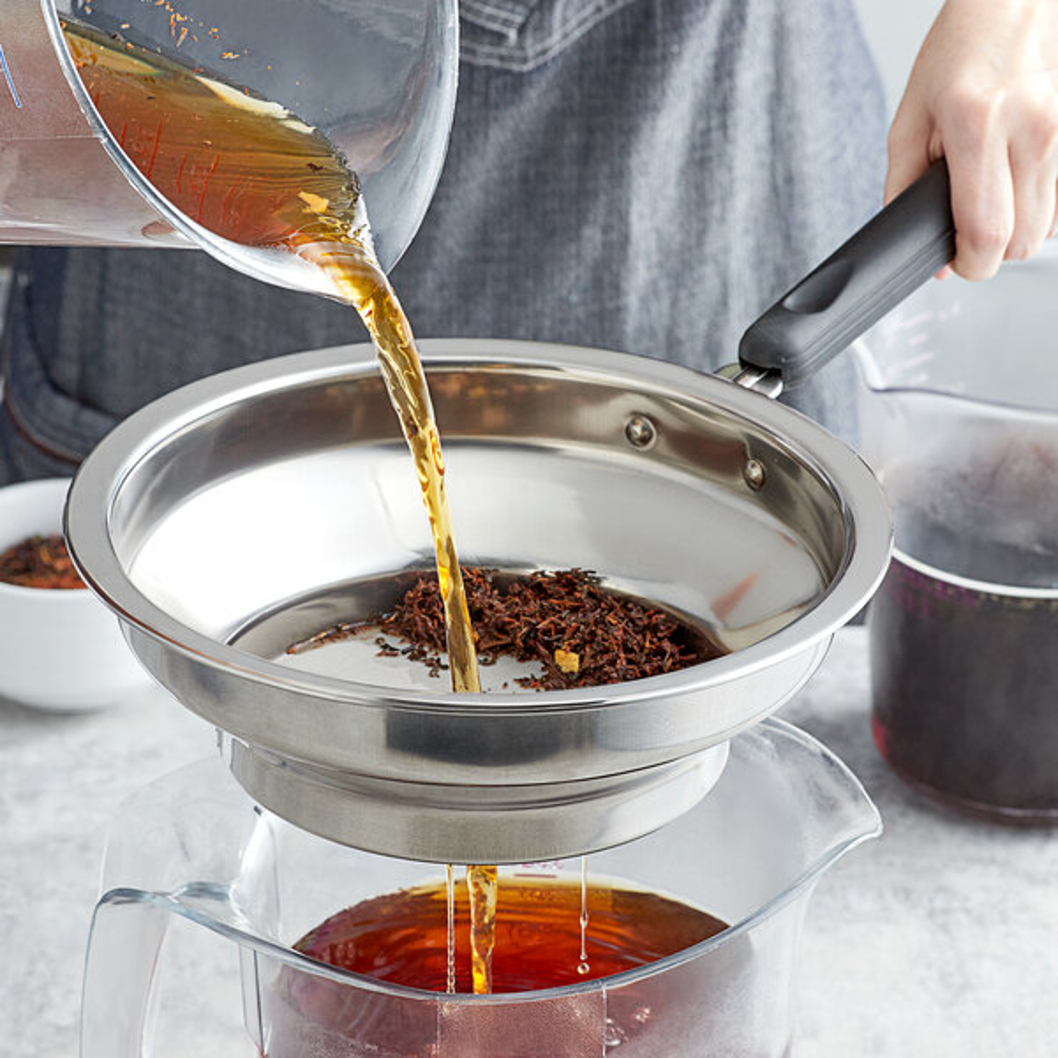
<question>How far away from the viewer does the black plastic handle near (857, 283) sit?</question>
<answer>approximately 80.7 cm</answer>
<question>How far away from the viewer does the glass measuring pitcher near (968, 538) sit?</question>
<answer>approximately 86.1 cm</answer>
<question>How far away from the viewer does the point at (610, 268) sit?</question>
<answer>approximately 111.2 cm</answer>
